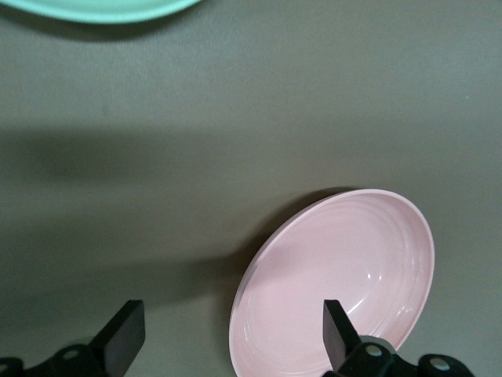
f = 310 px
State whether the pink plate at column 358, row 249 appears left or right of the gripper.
right
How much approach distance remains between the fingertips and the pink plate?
10.1 cm
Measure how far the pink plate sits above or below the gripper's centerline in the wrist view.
0.3 cm up
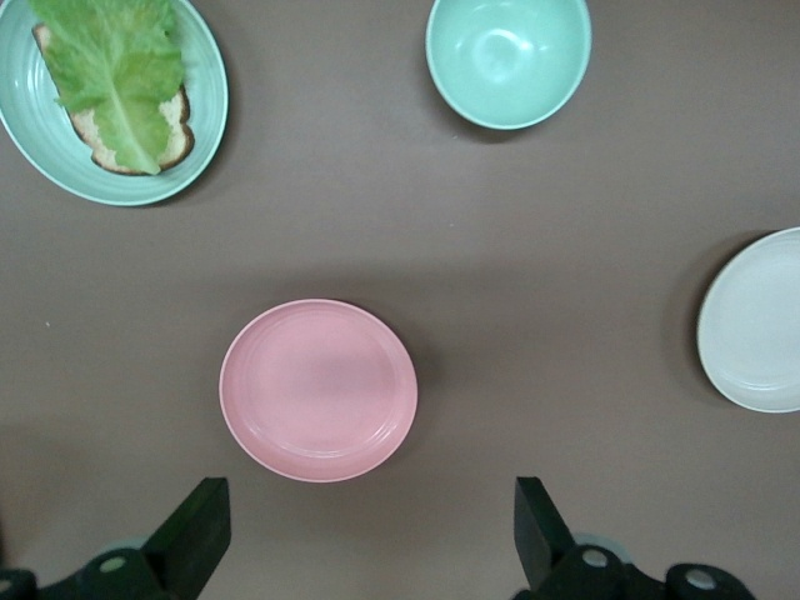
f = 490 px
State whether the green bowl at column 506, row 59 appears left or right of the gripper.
right
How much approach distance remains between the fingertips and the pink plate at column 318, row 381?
34.1 cm
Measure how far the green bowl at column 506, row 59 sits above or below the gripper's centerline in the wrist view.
26.0 cm up
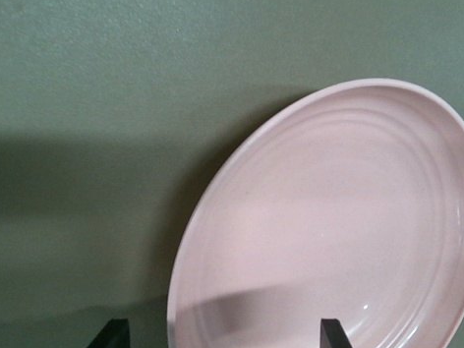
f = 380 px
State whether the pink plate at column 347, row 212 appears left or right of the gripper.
right
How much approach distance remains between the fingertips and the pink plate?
4.8 cm
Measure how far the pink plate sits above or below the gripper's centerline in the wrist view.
4.5 cm up
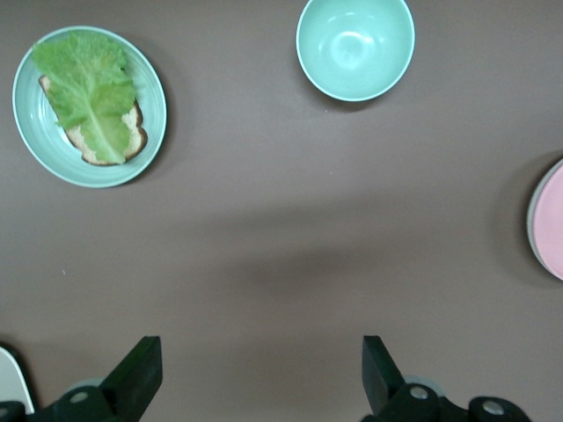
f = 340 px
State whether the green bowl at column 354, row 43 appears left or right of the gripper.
right
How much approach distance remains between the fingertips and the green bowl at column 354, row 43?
28.4 cm
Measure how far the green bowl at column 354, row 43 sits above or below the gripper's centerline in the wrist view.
25.3 cm up
